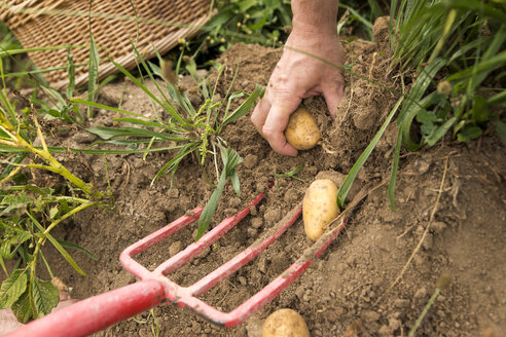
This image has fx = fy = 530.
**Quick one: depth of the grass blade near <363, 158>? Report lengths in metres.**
0.617 metres

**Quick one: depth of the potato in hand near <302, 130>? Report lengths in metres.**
0.703 metres

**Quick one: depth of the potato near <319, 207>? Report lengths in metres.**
0.637 metres

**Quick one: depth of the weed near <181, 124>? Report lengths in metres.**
0.760 metres

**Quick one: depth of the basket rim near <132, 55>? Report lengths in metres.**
0.952 metres

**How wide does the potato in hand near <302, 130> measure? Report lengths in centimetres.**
5.6 centimetres

